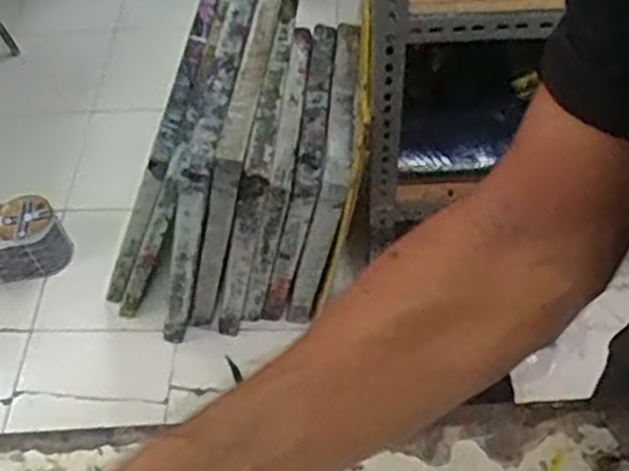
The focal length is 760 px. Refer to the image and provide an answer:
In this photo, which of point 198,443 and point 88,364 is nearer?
point 198,443

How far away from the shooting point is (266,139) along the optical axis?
3.618 feet

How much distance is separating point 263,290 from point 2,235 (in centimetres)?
50.8

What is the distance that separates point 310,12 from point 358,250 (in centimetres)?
107.9

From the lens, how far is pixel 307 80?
1.215 m

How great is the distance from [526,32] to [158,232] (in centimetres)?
64.2

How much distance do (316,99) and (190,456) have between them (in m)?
0.929

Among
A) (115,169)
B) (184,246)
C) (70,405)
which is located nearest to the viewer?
(184,246)

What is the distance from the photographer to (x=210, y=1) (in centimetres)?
129.0

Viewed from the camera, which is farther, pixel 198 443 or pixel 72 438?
pixel 72 438

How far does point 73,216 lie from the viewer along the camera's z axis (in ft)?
5.270

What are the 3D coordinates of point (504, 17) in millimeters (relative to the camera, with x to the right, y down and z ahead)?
(214, -246, 850)

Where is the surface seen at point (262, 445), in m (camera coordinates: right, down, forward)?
(-0.023, 0.091, 0.334)

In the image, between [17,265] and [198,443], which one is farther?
[17,265]

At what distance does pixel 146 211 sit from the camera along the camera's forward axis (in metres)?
1.207

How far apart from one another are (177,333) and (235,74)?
52.8 centimetres

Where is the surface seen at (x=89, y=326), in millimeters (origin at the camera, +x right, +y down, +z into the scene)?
(-432, 174, 1472)

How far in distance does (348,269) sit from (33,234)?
0.618 meters

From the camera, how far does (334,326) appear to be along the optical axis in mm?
364

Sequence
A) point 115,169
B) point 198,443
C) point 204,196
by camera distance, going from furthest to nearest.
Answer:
point 115,169 > point 204,196 > point 198,443

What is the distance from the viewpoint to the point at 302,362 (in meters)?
0.351

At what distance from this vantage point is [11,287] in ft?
5.001

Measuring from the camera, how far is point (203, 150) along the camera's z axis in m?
1.024
